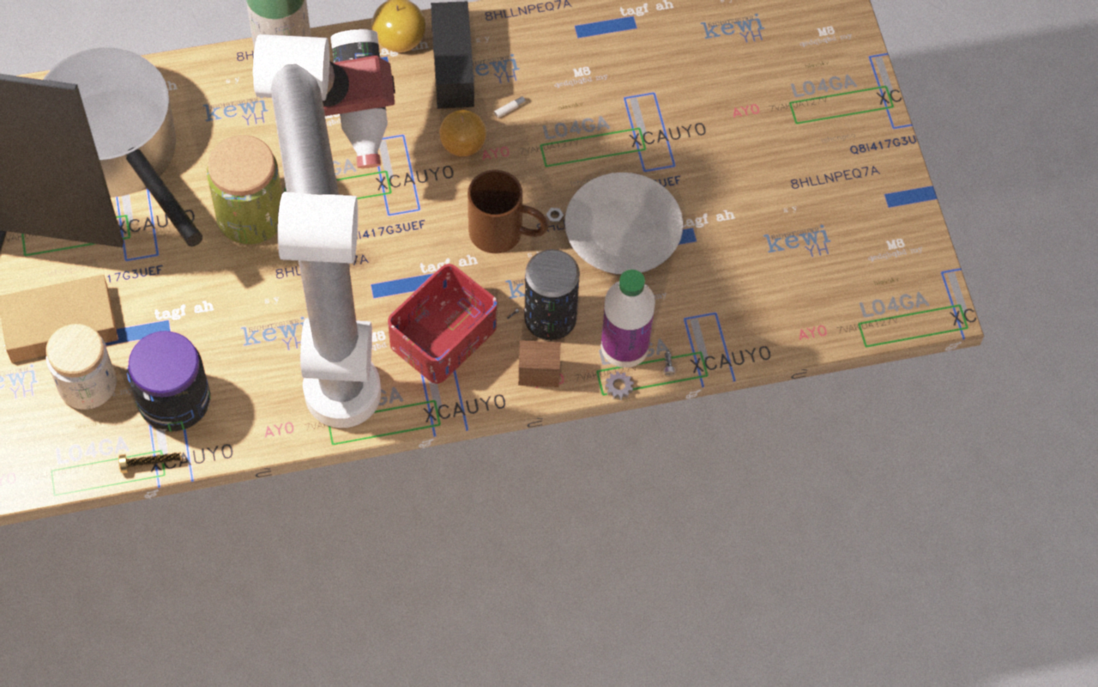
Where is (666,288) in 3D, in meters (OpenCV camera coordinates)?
(0.148, -0.070, 2.846)

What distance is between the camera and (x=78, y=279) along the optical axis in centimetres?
279.4

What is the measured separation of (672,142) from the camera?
294.6 centimetres

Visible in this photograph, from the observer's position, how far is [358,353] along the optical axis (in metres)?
2.625

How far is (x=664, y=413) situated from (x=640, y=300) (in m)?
0.831

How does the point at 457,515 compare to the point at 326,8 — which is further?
the point at 326,8

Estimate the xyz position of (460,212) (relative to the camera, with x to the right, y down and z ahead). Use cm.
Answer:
(-11.4, -16.8, 289.1)

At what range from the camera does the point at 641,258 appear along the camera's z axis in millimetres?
2853

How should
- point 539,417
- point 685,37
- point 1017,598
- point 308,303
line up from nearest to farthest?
point 308,303, point 539,417, point 685,37, point 1017,598

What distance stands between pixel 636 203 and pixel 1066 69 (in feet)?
3.987

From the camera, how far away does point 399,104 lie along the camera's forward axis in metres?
2.965

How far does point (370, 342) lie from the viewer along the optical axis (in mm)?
2663

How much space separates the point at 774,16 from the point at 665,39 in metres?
0.154

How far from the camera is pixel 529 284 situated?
2708 millimetres

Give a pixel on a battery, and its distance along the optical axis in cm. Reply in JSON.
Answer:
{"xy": [509, 106], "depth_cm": 295.5}

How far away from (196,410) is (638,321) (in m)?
0.545

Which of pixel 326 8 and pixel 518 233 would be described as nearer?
pixel 518 233

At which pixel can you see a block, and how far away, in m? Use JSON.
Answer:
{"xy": [539, 363], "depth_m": 2.738}

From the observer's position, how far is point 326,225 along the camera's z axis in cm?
235.8
